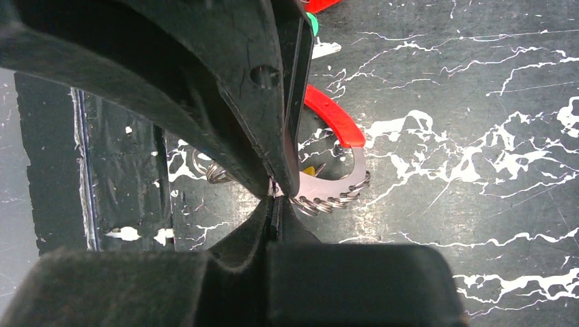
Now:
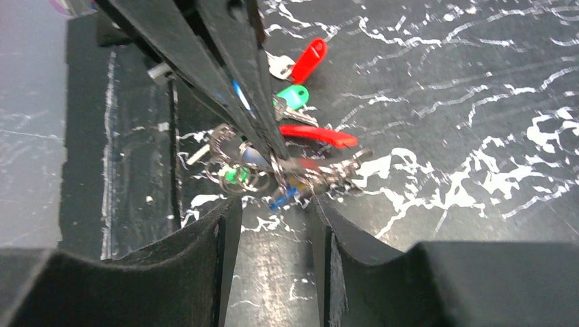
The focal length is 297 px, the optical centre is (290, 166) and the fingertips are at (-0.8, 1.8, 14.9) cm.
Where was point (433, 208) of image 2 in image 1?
[435, 179]
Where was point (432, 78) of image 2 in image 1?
[476, 27]
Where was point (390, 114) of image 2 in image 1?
[417, 66]
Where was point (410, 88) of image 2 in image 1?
[447, 36]
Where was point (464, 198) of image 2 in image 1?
[470, 174]
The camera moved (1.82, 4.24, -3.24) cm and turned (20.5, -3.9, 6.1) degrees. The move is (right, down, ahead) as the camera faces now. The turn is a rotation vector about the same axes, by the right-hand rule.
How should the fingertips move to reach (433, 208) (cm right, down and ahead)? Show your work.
Same point in image 1: (435, 179)
Lens distortion: small
With the camera's turn undone = (435, 179) rotated by (-20.5, 3.9, -6.1) degrees = (480, 275)
Parallax in y = 275 - 208 = 67 px
Pixels from centre = 275 - 166 = 109 px
Depth = (focal length · move down - pixels from centre · move ahead) / parallax = (297 · 4.24 - 109 · (-3.24)) / 67 = (1259.28 - (-353.16)) / 67 = 1612.44 / 67 = 24.1 cm
Right of the camera = (x - centre x) · depth / focal length = (433 - 290) · 24.1 / 297 = 11.6 cm
Down from the camera = (y - centre y) · depth / focal length = (208 - 166) · 24.1 / 297 = 3.4 cm
Offset = (right, down, depth) - fingertips = (11.6, 3.4, 24.1) - (-0.8, 1.8, 14.9) = (12.4, 1.6, 9.2) cm
Is that point where the fingertips would close? no
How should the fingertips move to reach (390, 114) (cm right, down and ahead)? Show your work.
Same point in image 1: (417, 66)
Lens distortion: small
With the camera's turn undone = (417, 66) rotated by (-20.5, 3.9, -6.1) degrees = (428, 161)
Parallax in y = 161 - 114 = 47 px
Pixels from centre = 161 - 166 = -5 px
Depth = (focal length · move down - pixels from centre · move ahead) / parallax = (297 · 4.24 - (-5) · (-3.24)) / 47 = (1259.28 - 16.2) / 47 = 1243.08 / 47 = 26.4 cm
Right of the camera = (x - centre x) · depth / focal length = (390 - 290) · 26.4 / 297 = 8.9 cm
Down from the camera = (y - centre y) · depth / focal length = (114 - 166) · 26.4 / 297 = -4.6 cm
Offset = (right, down, depth) - fingertips = (8.9, -4.6, 26.4) - (-0.8, 1.8, 14.9) = (9.7, -6.4, 11.5) cm
Is that point where the fingertips would close? no
